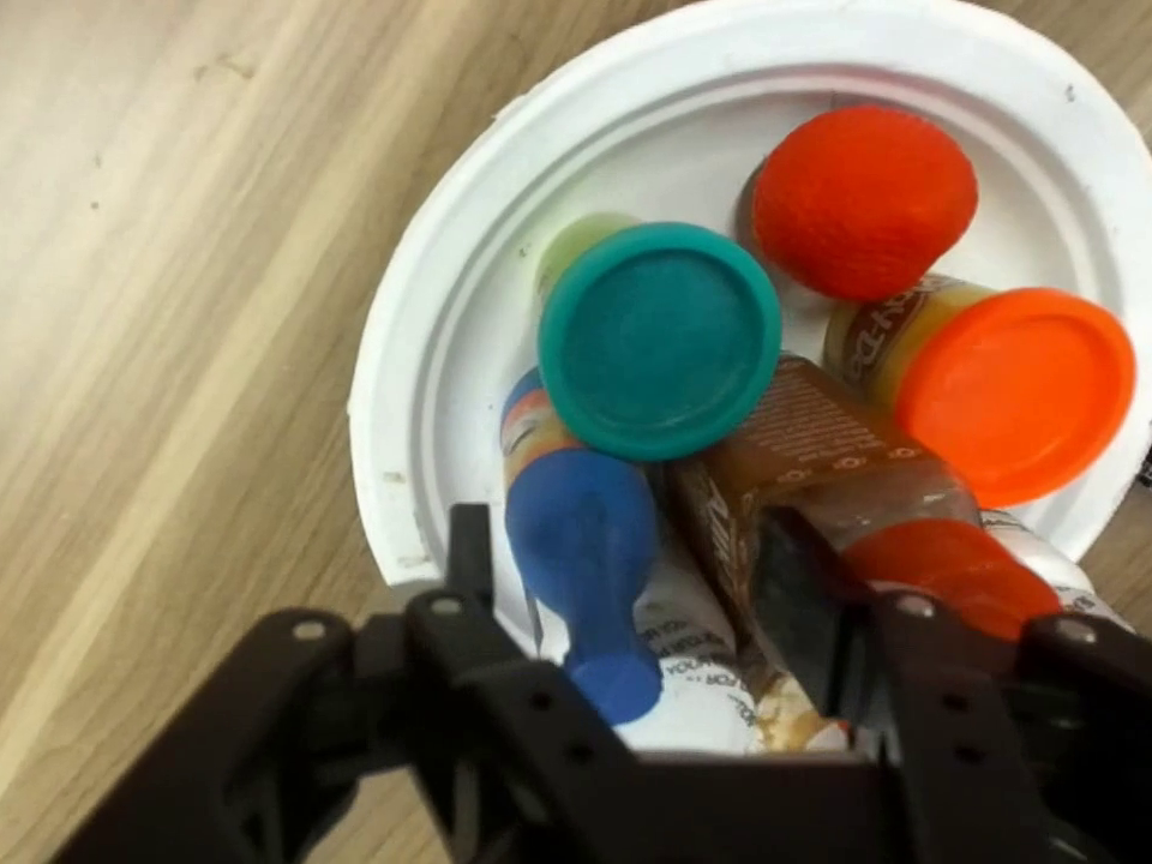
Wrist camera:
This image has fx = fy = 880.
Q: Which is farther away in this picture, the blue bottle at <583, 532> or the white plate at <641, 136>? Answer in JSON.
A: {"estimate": "white plate"}
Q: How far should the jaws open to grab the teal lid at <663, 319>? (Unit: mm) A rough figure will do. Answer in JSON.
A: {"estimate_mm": 50}
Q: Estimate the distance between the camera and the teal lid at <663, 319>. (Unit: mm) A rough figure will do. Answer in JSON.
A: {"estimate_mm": 183}
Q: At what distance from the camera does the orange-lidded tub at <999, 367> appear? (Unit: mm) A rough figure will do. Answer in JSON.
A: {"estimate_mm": 193}
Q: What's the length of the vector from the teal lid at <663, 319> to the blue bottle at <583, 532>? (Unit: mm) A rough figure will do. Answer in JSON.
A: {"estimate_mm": 47}
